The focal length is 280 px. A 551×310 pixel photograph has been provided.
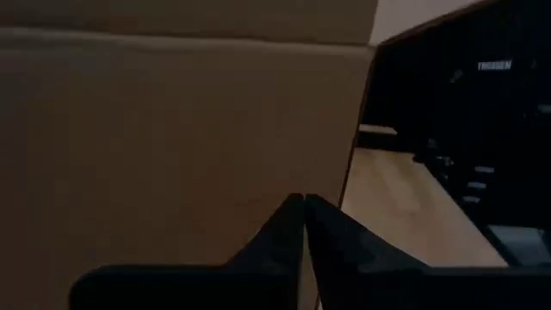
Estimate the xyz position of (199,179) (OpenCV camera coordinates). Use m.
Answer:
(-0.042, 0.012, 0.148)

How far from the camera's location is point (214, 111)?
136 mm

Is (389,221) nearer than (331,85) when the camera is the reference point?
No

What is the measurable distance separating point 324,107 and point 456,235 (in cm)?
42.8

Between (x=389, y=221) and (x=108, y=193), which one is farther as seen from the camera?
(x=389, y=221)

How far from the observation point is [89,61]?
0.124m

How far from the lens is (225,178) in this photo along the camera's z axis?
149mm

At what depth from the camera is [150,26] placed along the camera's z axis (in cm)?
12.1

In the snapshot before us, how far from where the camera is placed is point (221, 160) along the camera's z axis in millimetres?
145

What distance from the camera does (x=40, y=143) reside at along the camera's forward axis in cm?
13.4

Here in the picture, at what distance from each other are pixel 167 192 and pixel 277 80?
0.270 feet

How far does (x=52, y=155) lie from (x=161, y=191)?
0.178 feet

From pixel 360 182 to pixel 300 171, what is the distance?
440mm

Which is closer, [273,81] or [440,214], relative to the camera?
[273,81]

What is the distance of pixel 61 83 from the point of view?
126 mm

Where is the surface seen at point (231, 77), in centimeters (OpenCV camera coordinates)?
(-2.2, -3.8, 13.2)

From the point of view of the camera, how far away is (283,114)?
0.140m
